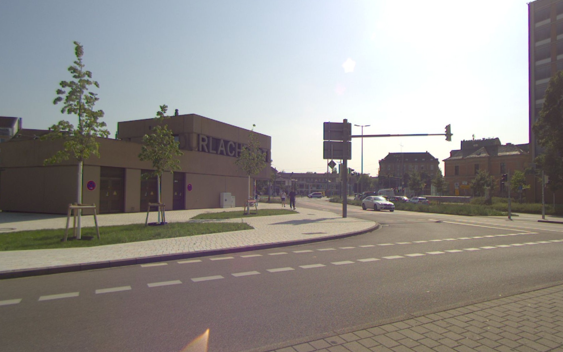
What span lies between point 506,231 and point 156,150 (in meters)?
14.9

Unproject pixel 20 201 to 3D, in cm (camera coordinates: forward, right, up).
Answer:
(2376, -1701, -162)

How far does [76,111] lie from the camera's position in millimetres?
11906

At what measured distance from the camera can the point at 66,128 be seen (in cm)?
1154

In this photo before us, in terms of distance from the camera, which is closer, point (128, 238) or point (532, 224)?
point (128, 238)

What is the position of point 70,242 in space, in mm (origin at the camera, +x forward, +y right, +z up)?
(9917, -5762, -1764)

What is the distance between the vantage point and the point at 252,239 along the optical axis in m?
10.1

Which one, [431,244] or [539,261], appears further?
[431,244]

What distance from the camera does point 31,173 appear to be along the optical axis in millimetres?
23272

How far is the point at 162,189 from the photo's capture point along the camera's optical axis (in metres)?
26.6

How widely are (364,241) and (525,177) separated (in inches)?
2380

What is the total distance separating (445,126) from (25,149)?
28.7 metres

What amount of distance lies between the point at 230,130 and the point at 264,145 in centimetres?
659

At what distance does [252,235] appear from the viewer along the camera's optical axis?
37.7 feet

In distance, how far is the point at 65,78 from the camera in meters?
10.9

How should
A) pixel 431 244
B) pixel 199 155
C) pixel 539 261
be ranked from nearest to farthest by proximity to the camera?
pixel 539 261, pixel 431 244, pixel 199 155

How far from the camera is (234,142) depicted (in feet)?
114

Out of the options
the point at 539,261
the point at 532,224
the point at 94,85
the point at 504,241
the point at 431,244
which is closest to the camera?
the point at 539,261

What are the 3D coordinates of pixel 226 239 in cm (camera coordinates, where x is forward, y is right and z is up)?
(1026, -156, -176)

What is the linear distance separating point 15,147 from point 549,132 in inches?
2072

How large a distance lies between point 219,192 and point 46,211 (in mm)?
13033

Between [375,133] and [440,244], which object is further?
[375,133]

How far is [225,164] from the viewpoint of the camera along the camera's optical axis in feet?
109
